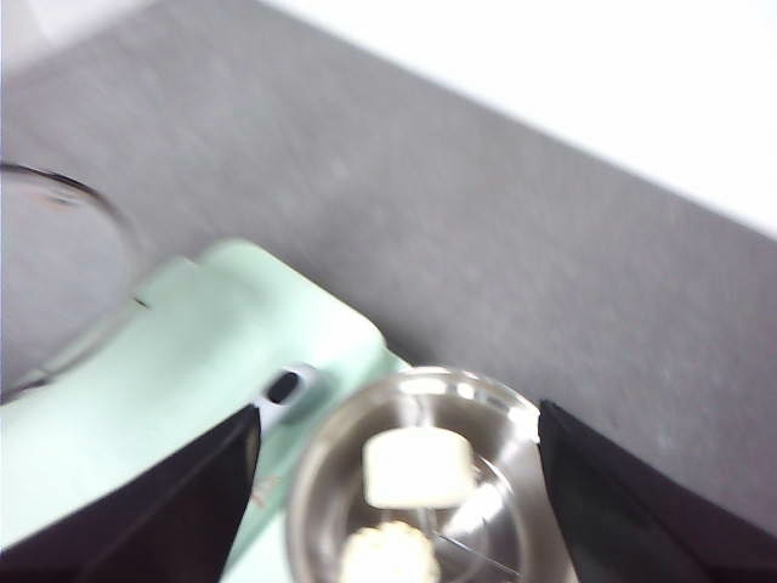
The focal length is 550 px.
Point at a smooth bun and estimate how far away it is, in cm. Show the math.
Position in the image: (417, 467)
Endpoints: (363, 468), (476, 468)
Apparent size = 476 - 363 = 113 px
True size ≈ 6.5 cm
Depth = focal length * true size / apparent size = 550 * 6.5 / 113 = 31.6 cm
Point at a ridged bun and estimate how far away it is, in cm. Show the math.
Position in the image: (390, 556)
Endpoints: (342, 552), (434, 552)
Apparent size = 434 - 342 = 92 px
True size ≈ 4.8 cm
Depth = focal length * true size / apparent size = 550 * 4.8 / 92 = 28.7 cm
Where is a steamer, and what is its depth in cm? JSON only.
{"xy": [509, 412], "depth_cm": 29.7}
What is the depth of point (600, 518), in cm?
9.1
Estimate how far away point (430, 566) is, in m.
0.281
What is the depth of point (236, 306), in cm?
39.8
